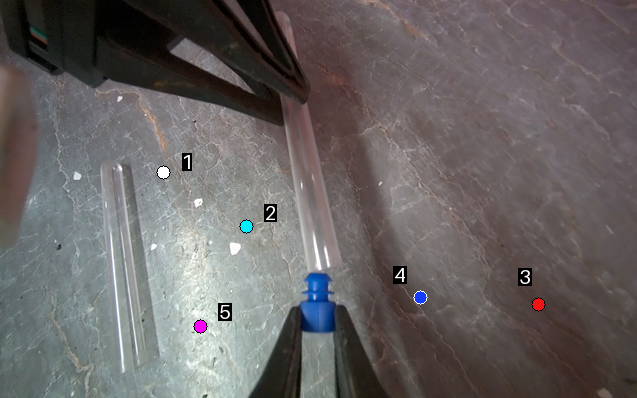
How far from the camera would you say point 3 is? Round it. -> 15 centimeters.
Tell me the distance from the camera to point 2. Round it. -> 17 centimeters.
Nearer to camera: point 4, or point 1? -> Point 4.
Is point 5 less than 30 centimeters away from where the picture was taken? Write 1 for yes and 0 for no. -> 1
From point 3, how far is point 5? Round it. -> 22 centimeters.
